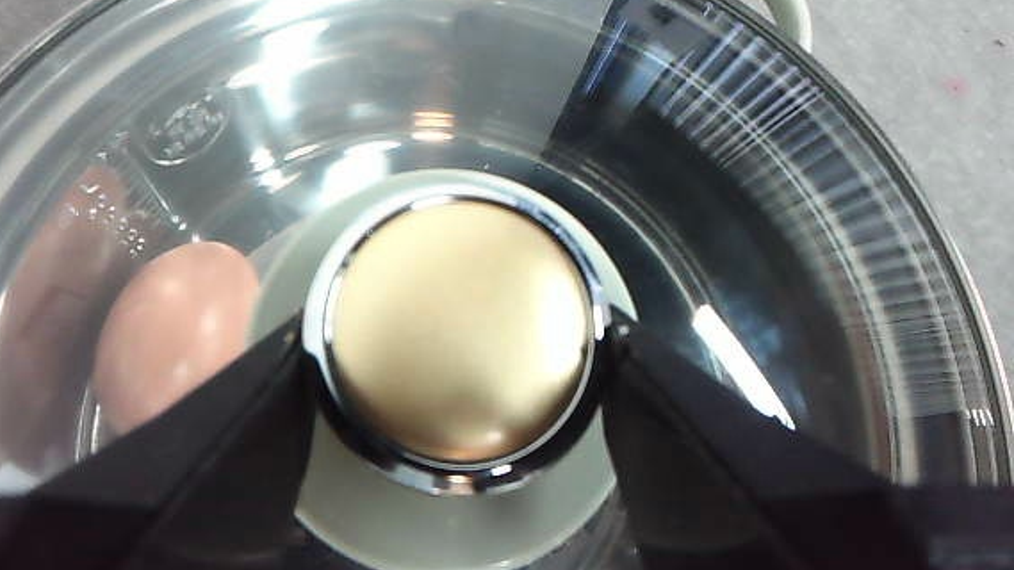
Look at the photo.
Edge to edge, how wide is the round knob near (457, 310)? My estimate is 3.6 cm.
